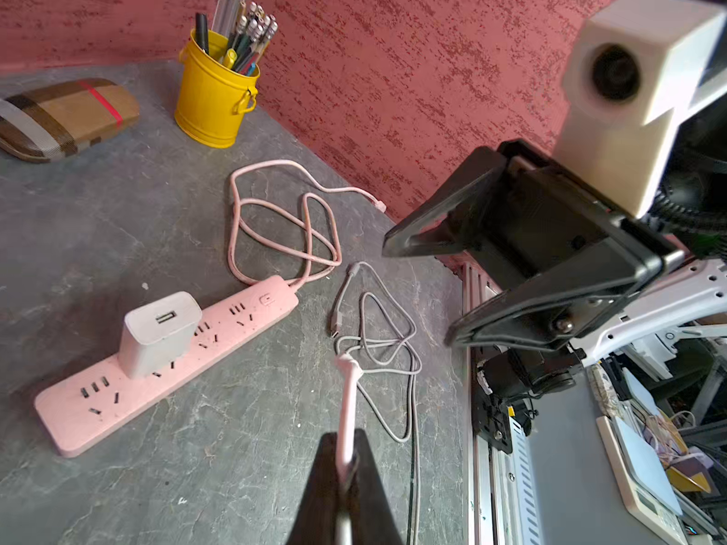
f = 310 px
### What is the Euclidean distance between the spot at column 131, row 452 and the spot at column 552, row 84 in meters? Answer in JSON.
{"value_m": 0.755}

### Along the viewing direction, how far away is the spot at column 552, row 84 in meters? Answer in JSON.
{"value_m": 0.570}

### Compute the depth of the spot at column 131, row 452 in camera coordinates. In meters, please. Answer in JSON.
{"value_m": 0.221}

